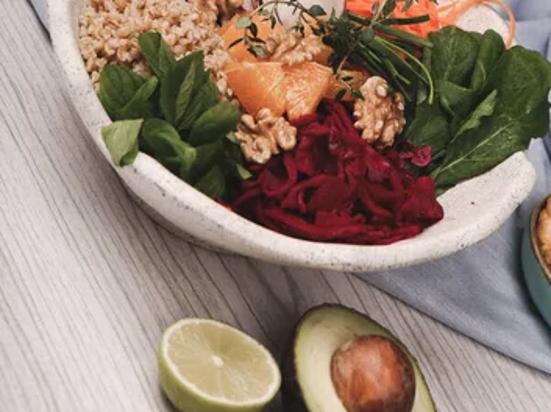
> Could you estimate how far the bulgur grain pile near (144, 16) is from the camera? Tell me briefly.
I'd say 70.3 cm.
> So how far is the fresh thyme sprig near (355, 36) from the bulgur grain pile near (144, 16)? Tell me briefly.
I'd say 10.4 cm.
